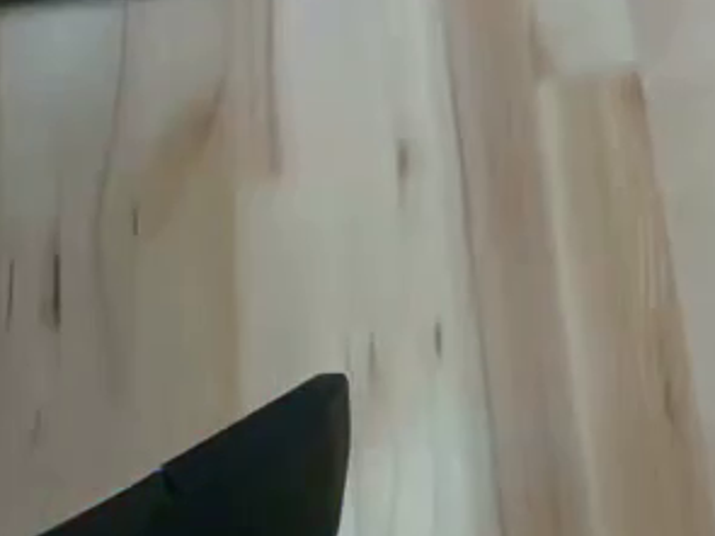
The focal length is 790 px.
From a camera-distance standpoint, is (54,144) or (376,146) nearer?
(376,146)

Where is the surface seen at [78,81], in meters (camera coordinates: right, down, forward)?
(-0.128, -0.087, 0.387)

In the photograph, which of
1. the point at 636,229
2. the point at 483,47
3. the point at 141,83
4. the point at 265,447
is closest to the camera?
the point at 265,447

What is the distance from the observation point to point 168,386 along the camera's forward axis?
0.33 metres

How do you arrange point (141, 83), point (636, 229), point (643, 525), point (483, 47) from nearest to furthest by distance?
point (643, 525) → point (636, 229) → point (483, 47) → point (141, 83)

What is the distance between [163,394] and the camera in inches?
13.14

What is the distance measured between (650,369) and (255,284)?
16.4 cm

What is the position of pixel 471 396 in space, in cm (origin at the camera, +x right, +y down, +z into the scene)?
(4.5, 5.0, 30.1)

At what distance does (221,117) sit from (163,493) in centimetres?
30.5

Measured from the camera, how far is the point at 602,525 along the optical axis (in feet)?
0.91

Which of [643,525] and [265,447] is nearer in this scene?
[265,447]

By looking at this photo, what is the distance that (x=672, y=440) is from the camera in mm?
278

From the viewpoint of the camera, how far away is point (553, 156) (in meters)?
0.32

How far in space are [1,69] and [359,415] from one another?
245mm

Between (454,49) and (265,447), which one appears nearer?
(265,447)

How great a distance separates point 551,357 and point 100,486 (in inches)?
7.37

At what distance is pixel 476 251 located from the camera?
12.46 inches

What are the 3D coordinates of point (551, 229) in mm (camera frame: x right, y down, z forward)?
(79, -16, 311)

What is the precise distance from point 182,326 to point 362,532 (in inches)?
4.46

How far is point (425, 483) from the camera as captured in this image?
29.7cm

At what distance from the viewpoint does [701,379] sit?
0.920 ft

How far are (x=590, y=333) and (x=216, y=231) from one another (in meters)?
0.16

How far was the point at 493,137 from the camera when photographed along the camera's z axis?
327 mm
